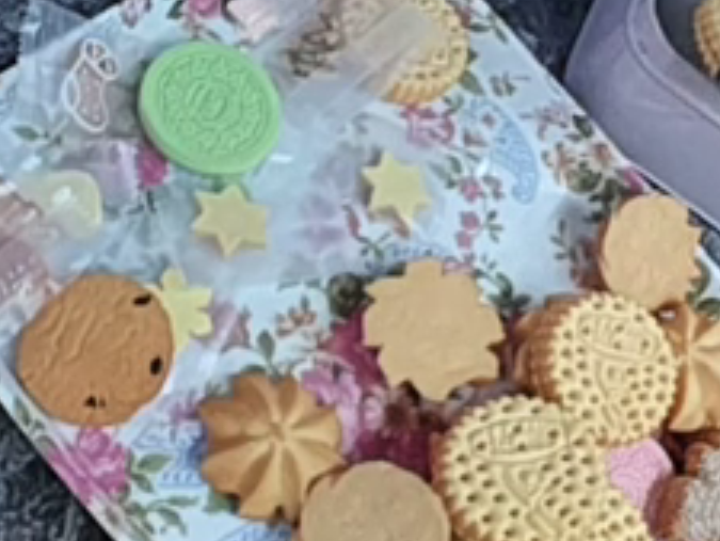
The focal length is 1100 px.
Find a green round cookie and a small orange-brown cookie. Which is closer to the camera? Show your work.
Green round cookie: at (209, 97), depth ≈ 33.0 cm
Small orange-brown cookie: at (97, 344), depth ≈ 28.7 cm
Compare the depths: 28.7 < 33.0
Closer: small orange-brown cookie
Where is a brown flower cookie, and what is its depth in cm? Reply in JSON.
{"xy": [376, 526], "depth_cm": 27.9}
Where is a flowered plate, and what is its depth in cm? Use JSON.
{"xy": [523, 174], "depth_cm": 37.0}
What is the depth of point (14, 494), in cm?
27.3
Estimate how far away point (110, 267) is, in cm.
30.2
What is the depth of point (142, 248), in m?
0.31
